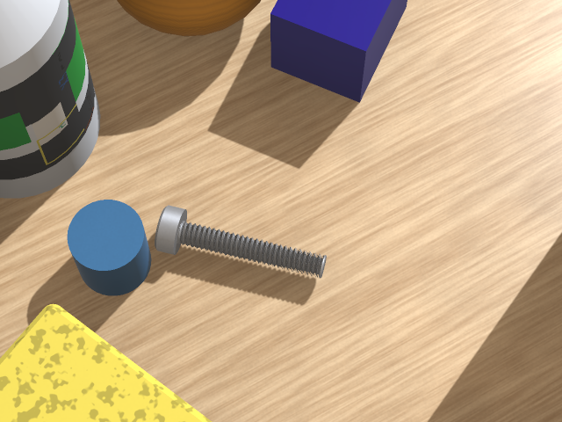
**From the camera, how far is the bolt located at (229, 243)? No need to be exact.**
~397 millimetres

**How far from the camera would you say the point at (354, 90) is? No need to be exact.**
~423 millimetres

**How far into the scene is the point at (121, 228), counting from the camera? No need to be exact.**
~385 millimetres

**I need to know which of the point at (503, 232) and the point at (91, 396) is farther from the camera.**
the point at (503, 232)

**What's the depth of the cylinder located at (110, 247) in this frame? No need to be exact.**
~383 millimetres

